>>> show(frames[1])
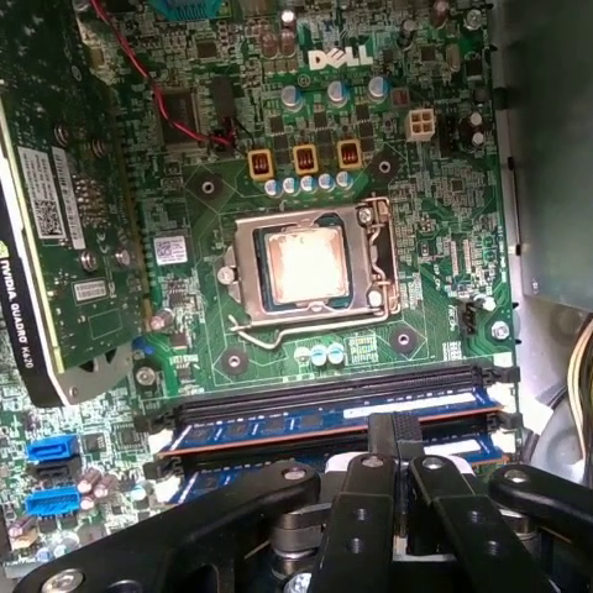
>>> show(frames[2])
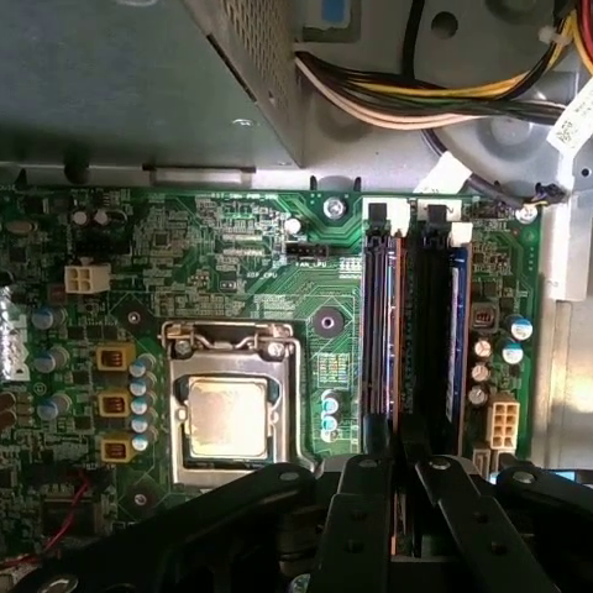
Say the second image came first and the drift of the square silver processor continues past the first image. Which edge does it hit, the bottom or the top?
The top

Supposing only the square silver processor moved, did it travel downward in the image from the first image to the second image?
Yes

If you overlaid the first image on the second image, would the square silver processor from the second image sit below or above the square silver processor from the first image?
Below

